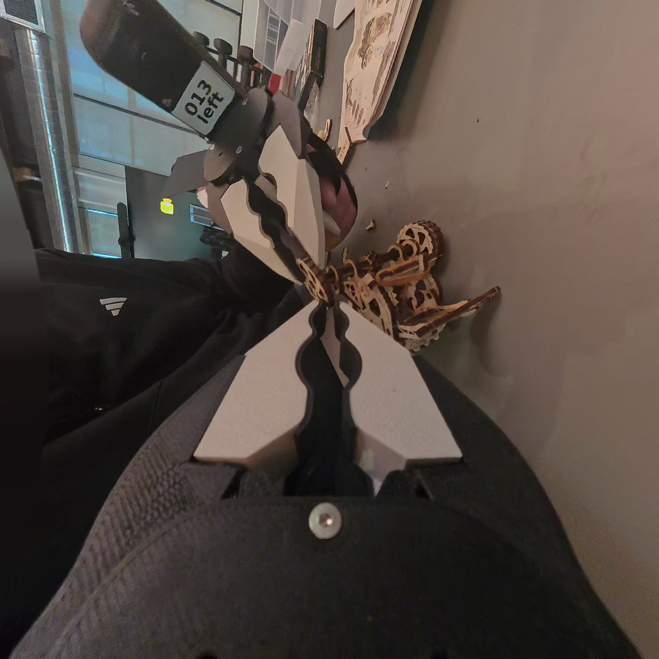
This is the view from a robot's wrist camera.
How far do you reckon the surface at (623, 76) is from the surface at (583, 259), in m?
About 0.070 m apart.
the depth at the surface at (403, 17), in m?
Maybe 0.200 m.
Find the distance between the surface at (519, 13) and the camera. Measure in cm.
The surface at (519, 13) sits about 14.8 cm away.
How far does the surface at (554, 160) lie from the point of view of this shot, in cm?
12.7 cm from the camera.
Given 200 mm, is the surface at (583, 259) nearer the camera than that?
yes
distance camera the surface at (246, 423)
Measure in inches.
Looks like 2.8 in.
